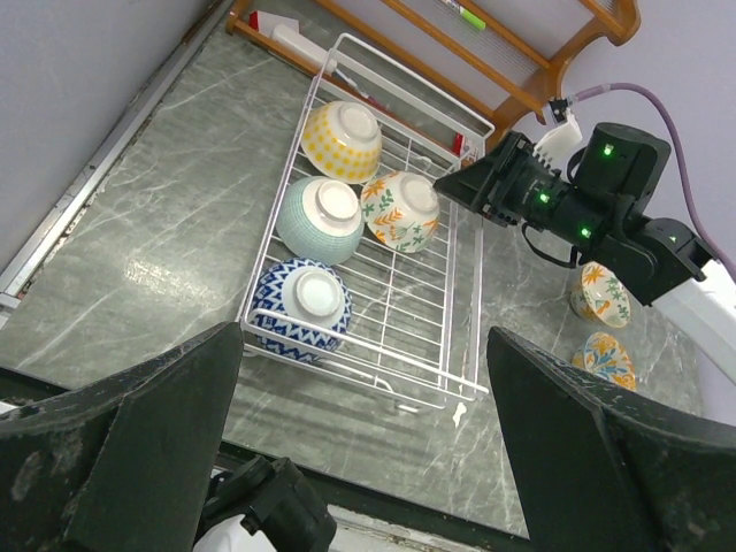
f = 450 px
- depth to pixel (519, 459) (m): 0.12
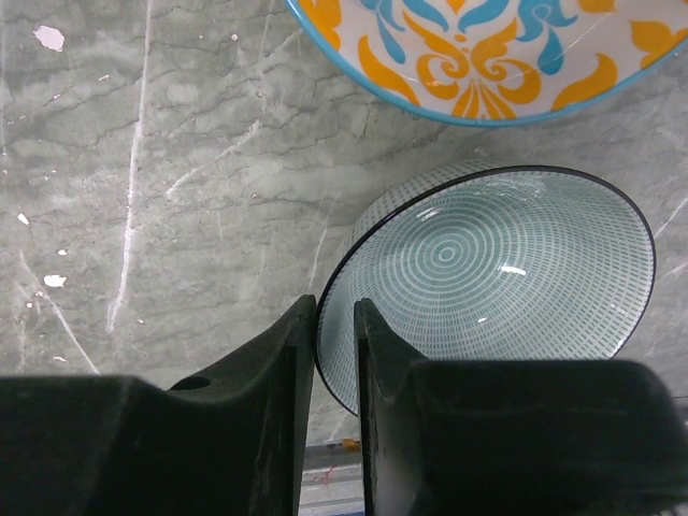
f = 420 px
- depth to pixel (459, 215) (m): 0.17
